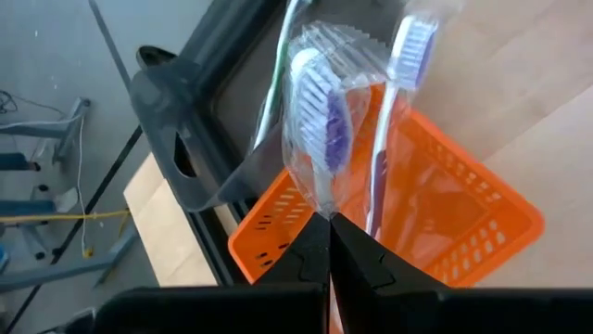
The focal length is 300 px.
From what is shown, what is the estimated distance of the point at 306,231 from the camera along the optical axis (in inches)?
3.48

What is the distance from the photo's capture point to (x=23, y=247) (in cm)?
256.3

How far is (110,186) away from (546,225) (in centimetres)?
239.8

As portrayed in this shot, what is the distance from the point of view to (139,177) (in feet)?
1.256

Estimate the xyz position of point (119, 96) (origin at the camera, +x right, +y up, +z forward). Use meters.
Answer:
(-1.235, 0.501, 2.045)

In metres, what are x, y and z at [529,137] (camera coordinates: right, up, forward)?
(0.132, 0.018, 0.170)

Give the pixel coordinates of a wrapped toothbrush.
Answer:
(319, 121)

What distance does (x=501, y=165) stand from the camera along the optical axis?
0.176 m

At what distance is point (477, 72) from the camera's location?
0.184 m

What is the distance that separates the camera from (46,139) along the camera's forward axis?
2.472 metres

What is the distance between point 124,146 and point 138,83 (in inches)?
79.50

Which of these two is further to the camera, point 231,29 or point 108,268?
point 108,268

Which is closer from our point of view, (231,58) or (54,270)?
(231,58)

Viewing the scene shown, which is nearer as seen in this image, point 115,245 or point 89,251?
point 115,245

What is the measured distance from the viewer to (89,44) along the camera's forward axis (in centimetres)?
229.0

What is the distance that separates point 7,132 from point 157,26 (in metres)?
1.310

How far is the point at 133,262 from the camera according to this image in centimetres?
183.2

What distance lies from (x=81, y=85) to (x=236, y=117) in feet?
8.953
